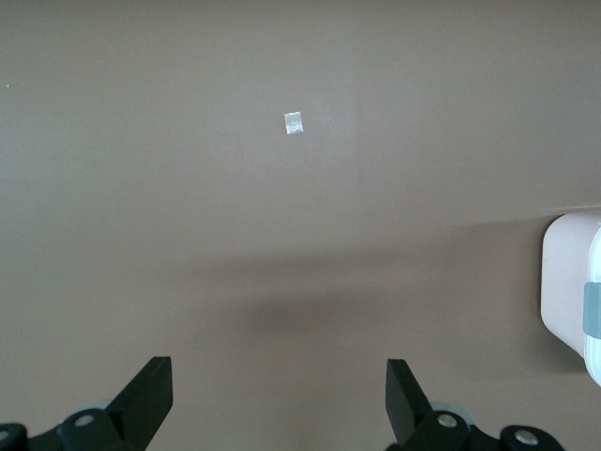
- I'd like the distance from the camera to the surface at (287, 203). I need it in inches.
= 21.2
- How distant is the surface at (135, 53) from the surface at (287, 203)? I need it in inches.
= 11.8
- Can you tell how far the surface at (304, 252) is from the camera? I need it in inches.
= 21.6
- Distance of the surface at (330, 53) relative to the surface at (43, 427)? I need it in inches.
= 29.1
